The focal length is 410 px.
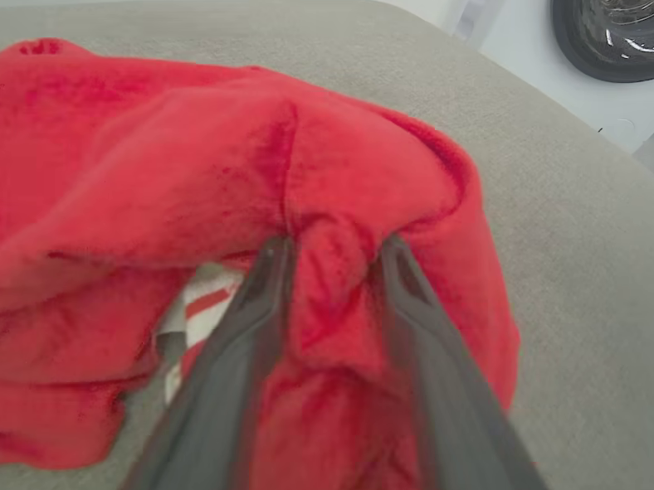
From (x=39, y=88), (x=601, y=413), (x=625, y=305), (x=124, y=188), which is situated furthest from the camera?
(x=625, y=305)

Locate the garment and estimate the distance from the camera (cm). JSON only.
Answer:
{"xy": [31, 179], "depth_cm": 14.6}

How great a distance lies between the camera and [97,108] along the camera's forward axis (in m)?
0.16

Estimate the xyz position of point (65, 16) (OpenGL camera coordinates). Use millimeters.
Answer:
(-175, 153, -265)

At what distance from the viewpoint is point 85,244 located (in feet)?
0.30

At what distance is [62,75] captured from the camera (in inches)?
6.31

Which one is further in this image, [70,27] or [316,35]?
[316,35]

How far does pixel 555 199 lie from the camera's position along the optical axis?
0.949 ft

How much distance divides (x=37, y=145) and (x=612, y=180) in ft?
1.33

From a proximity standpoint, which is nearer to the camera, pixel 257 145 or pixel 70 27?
pixel 257 145

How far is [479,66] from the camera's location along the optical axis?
16.25 inches

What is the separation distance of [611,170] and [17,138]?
42.4 cm

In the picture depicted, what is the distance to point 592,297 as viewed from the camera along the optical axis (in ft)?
0.79

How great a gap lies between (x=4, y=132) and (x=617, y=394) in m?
0.30

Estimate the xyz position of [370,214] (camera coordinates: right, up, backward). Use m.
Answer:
(0.011, 0.008, -0.103)

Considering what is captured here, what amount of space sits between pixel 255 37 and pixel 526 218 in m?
0.24

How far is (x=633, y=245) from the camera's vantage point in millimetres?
288

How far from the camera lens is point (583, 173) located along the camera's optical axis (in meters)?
0.33
